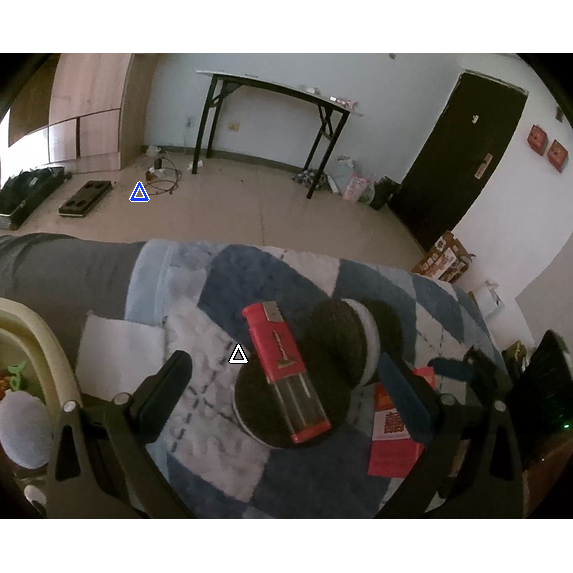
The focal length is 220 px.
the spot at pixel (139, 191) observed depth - 103.5 centimetres
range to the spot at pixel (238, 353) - 16.7 centimetres
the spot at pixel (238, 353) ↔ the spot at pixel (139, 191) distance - 138.1 centimetres
